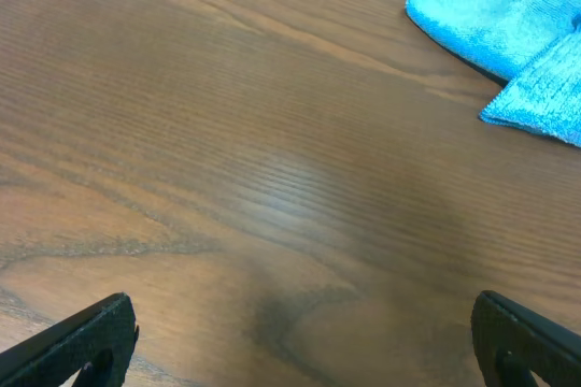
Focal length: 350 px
The lateral correction needed for the blue cloth @ (563, 46) is to the right.
The gripper, to aim squarely at the blue cloth @ (563, 46), must move in the image up.
The approach depth from the fingertips to the blue cloth @ (563, 46) is about 23.0 centimetres.
